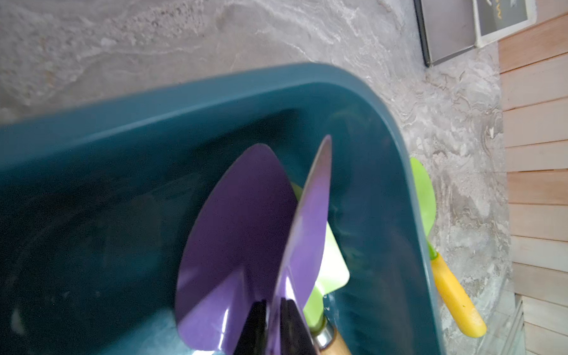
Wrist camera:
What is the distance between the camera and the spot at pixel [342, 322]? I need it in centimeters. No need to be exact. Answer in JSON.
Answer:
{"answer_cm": 16}
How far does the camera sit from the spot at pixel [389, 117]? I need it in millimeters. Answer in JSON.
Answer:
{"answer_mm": 89}
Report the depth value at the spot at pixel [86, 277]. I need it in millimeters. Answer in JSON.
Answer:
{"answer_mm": 79}
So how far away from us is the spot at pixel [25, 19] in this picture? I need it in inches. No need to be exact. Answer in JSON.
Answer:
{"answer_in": 3}
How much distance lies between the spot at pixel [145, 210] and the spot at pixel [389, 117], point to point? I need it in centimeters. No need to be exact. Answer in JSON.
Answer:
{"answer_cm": 11}
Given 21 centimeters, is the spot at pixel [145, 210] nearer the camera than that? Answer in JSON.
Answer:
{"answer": true}
